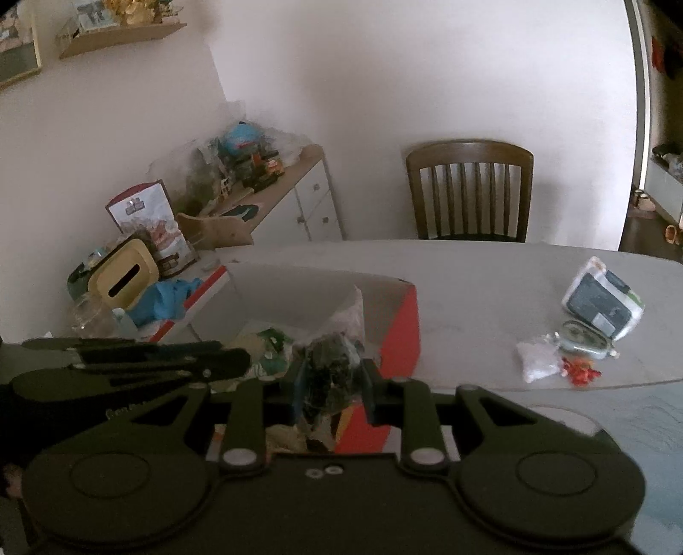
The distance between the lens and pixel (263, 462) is 55 millimeters.
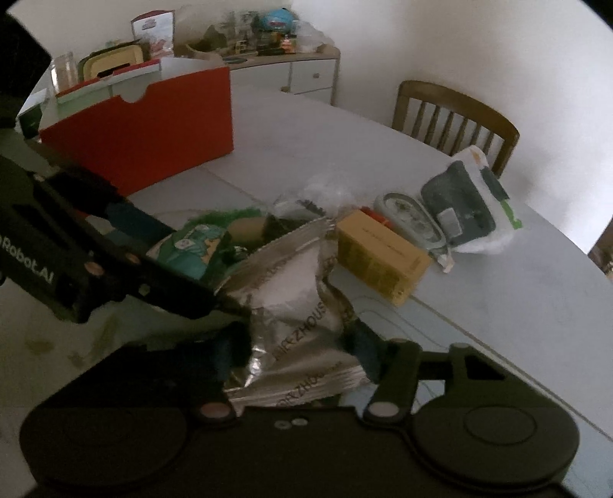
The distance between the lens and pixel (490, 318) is 185 millimeters.
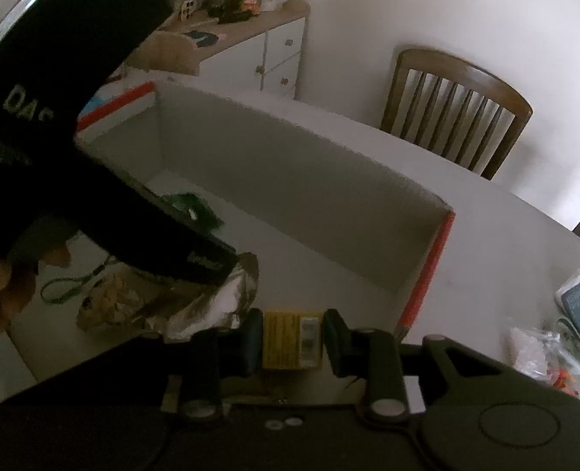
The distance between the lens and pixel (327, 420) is 53 millimeters.
